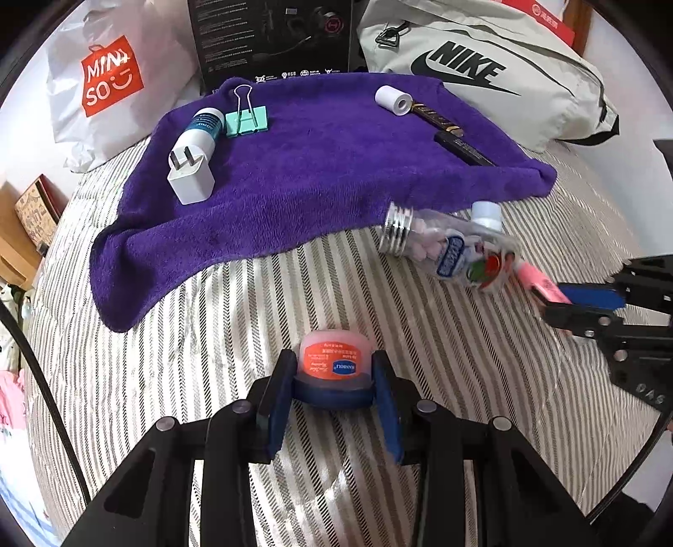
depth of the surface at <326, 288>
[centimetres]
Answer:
That's 14.5 cm.
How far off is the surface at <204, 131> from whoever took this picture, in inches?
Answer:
It's roughly 6.6 in from the lens.
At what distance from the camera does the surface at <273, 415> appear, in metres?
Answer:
Maybe 0.074 m.
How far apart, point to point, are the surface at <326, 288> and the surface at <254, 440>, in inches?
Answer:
My estimate is 3.7 in.
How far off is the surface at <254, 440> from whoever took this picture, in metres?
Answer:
About 0.066 m from the camera.
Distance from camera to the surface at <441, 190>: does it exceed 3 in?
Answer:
yes
